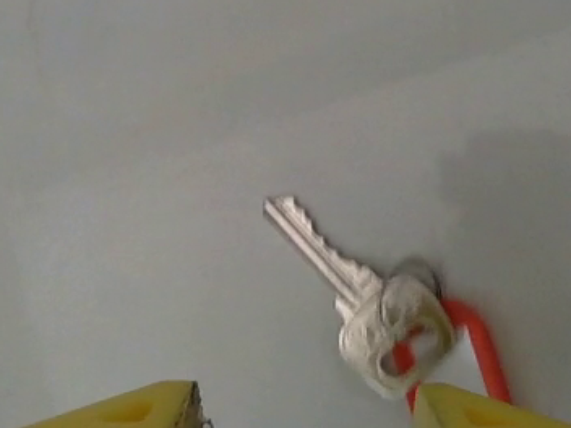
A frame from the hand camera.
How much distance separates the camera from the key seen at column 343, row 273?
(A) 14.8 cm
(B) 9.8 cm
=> (A)
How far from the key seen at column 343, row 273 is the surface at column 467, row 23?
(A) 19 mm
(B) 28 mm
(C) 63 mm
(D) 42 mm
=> (C)
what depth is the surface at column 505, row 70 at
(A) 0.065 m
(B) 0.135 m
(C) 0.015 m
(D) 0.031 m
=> (B)
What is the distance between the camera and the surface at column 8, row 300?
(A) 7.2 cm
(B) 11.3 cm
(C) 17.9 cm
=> (C)
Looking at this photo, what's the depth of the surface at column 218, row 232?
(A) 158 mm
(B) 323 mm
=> (A)
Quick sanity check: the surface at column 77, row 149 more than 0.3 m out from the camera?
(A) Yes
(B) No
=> (B)
